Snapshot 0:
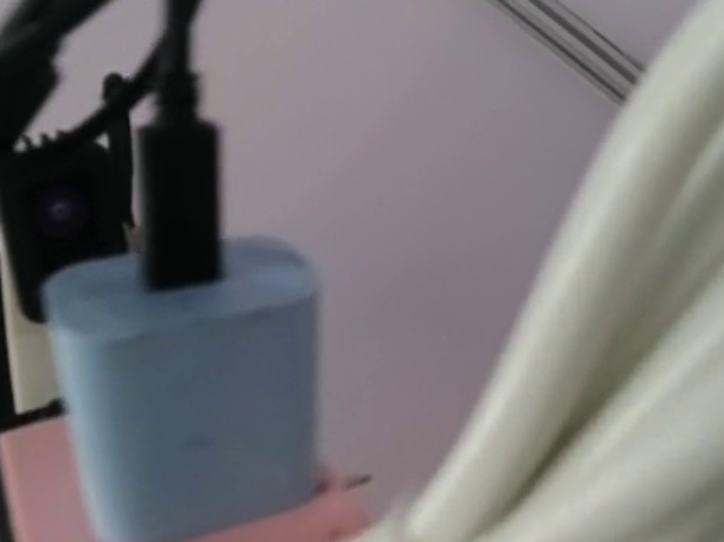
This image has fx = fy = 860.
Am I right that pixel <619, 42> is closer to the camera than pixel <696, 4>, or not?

No.

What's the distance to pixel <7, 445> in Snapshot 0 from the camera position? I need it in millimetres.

Somewhere near 162 mm.

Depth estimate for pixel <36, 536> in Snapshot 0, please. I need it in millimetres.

139 mm from the camera.

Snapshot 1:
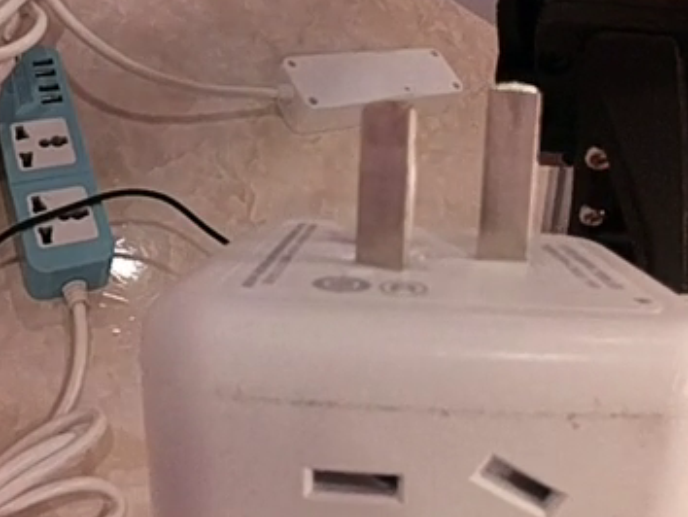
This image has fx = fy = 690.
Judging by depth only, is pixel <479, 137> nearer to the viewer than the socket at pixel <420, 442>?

No.

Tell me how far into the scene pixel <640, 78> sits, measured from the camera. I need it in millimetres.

Its depth is about 128 mm.

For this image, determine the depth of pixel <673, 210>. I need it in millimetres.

About 117 mm.

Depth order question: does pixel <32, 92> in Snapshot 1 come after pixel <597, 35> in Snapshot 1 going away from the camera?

Yes.

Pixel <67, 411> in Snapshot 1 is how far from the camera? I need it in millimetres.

It's 323 mm away.

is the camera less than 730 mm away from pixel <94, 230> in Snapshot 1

Yes.

